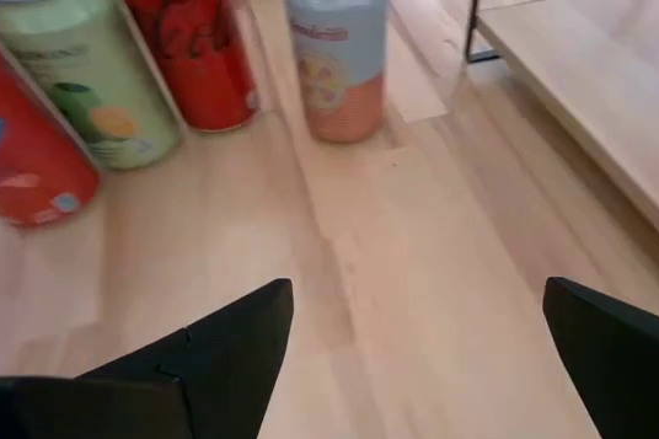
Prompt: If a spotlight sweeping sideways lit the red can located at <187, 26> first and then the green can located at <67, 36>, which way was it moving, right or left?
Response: Left

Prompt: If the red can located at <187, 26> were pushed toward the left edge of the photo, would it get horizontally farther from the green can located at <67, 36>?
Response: No

